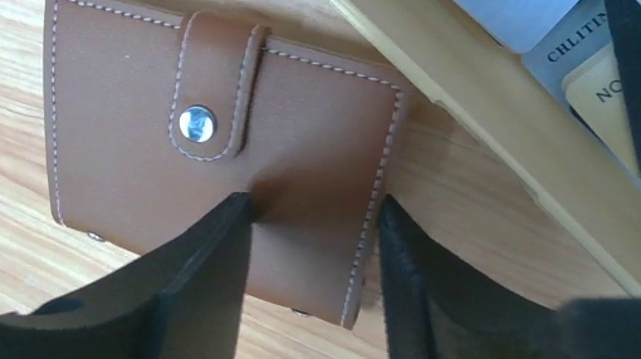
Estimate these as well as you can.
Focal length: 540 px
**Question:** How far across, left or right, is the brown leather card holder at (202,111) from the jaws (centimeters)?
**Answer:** 2.8 centimeters to the left

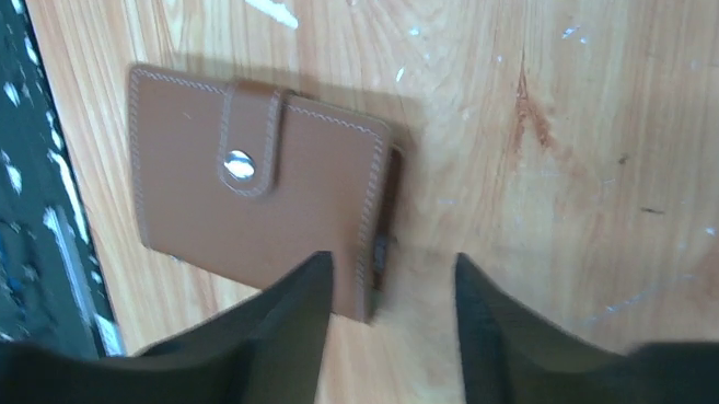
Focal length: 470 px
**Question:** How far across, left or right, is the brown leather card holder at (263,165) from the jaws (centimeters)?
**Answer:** 4.4 centimeters to the left

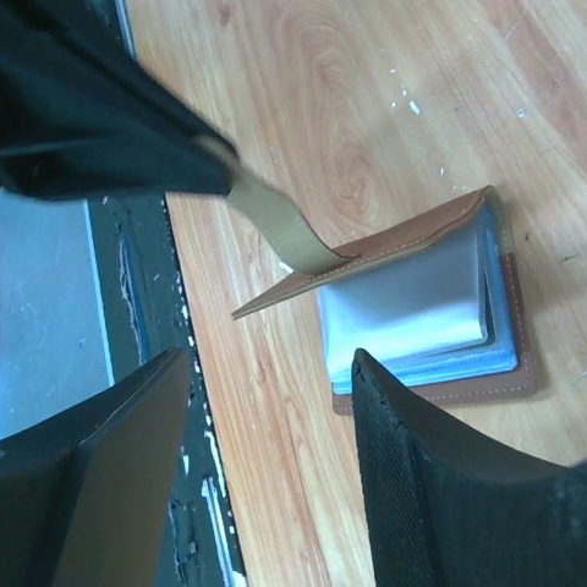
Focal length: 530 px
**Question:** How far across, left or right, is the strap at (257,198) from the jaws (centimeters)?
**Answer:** 0.5 centimeters to the left

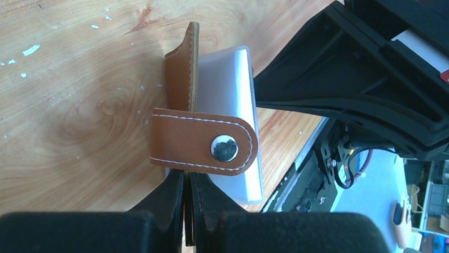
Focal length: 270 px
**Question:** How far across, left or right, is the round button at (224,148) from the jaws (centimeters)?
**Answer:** 1.3 centimeters to the right

